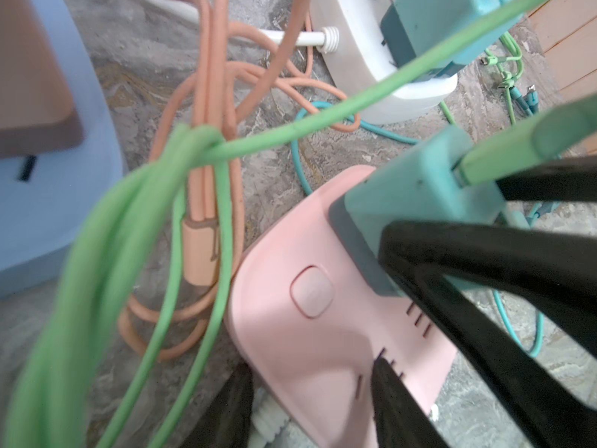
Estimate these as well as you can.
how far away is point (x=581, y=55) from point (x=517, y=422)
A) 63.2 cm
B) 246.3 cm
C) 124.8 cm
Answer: A)
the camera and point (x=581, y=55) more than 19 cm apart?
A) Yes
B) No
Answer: A)
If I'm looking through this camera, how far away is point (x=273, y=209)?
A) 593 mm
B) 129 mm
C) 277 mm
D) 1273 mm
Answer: B)
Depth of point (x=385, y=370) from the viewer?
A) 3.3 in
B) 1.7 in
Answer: A)
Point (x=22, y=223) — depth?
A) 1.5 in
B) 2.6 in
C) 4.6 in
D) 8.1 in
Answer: B)
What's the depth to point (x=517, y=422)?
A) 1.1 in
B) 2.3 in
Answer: B)
